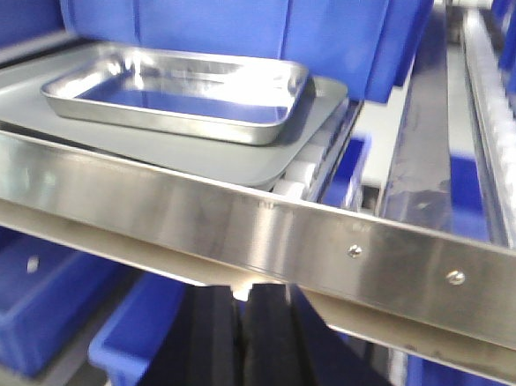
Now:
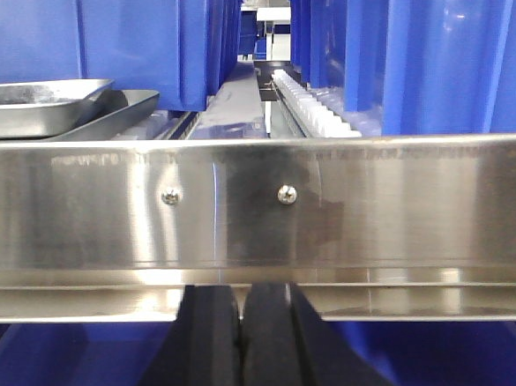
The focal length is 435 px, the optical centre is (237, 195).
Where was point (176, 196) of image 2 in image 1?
[359, 254]
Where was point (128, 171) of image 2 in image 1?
[325, 227]
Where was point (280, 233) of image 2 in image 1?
[439, 302]
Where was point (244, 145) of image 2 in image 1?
[428, 234]
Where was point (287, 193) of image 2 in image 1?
[455, 277]
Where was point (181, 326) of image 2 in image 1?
on the gripper
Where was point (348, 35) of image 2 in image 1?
out of view
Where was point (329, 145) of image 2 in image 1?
[507, 254]
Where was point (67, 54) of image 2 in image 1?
[271, 36]
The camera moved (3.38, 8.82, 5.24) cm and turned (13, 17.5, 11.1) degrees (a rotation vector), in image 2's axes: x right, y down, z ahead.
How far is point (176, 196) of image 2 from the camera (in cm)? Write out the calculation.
Match in image 1: (359, 254)
Lens distortion: small
With the camera's turn undone = (359, 254) rotated by (-13, -17.5, -11.1) degrees = (245, 342)
Disparity in y = 342 - 196 = 146 px
Pixels from centre = 342 - 195 = 147 px
Depth = (focal length * move down - pixels from centre * move ahead) / disparity = (435 * 8.82 - 147 * 5.24) / 146 = (3836.7 - 770.28) / 146 = 3066.42 / 146 = 21.0 cm
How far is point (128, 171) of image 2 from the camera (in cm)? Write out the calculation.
Match in image 1: (325, 227)
Lens distortion: small
With the camera's turn undone = (325, 227) rotated by (-13, -17.5, -11.1) degrees = (206, 323)
Disparity in y = 323 - 171 = 152 px
Pixels from centre = 323 - 195 = 128 px
Depth = (focal length * move down - pixels from centre * move ahead) / disparity = (435 * 8.82 - 128 * 5.24) / 152 = (3836.7 - 670.72) / 152 = 3165.98 / 152 = 20.8 cm
